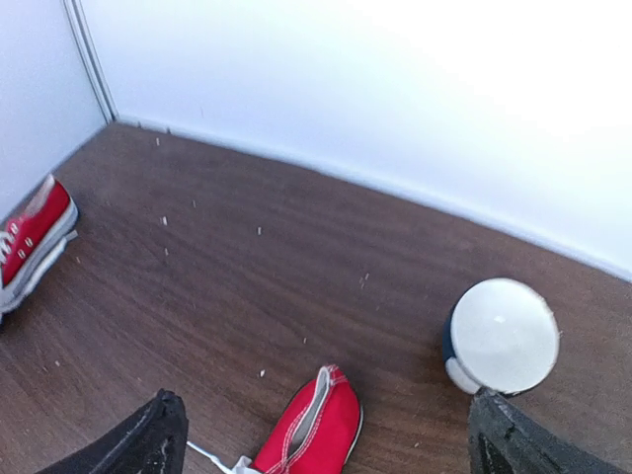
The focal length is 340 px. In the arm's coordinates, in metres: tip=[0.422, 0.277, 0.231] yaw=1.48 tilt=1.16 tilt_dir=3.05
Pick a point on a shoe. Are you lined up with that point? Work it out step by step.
Shoe: pixel (312, 439)
Spot straight below the gripper: (327, 458)
Offset right in the image ~ -0.011 m
Offset up in the image ~ 0.013 m
Image right, in the arm's axes = (cos(yaw), sin(yaw)) = (cos(1.48), sin(1.48)) = (0.091, 0.996)
Image up, in the arm's axes = (-sin(yaw), cos(yaw)) = (-0.996, 0.091)
Move = offset right * image right + offset up * image up = -0.011 * (0.091, 0.996) + 0.013 * (-0.996, 0.091) = (-0.014, -0.010) m
Goal = tip + move = (0.422, 0.277) + (-0.014, -0.010) = (0.408, 0.267) m
Distance to move = sqrt((-0.014)**2 + (-0.010)**2) = 0.017 m
Lined up (within 0.02 m)? 0.017 < 0.02, so yes
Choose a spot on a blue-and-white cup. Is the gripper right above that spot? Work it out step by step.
Blue-and-white cup: pixel (501, 335)
Spot straight below the gripper: (327, 458)
Offset right in the image ~ 0.164 m
Offset up in the image ~ 0.093 m
Image right, in the arm's axes = (cos(yaw), sin(yaw)) = (cos(1.48), sin(1.48)) = (0.091, 0.996)
Image up, in the arm's axes = (-sin(yaw), cos(yaw)) = (-0.996, 0.091)
Move = offset right * image right + offset up * image up = 0.164 * (0.091, 0.996) + 0.093 * (-0.996, 0.091) = (-0.078, 0.172) m
Goal = tip + move = (0.422, 0.277) + (-0.078, 0.172) = (0.344, 0.449) m
Distance to move = sqrt((-0.078)**2 + 0.172**2) = 0.189 m
Lined up (within 0.02 m)? 0.189 >= 0.02, so no
